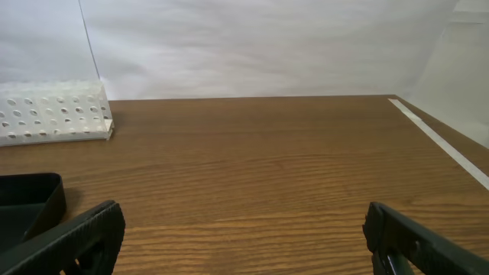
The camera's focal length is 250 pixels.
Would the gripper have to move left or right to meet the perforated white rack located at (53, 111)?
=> left
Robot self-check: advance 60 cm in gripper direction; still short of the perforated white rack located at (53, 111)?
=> no
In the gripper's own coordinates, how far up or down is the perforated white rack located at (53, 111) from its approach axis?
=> down: 7.9 cm
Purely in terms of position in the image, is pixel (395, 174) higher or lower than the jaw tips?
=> higher
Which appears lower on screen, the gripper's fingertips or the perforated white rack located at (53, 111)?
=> the gripper's fingertips
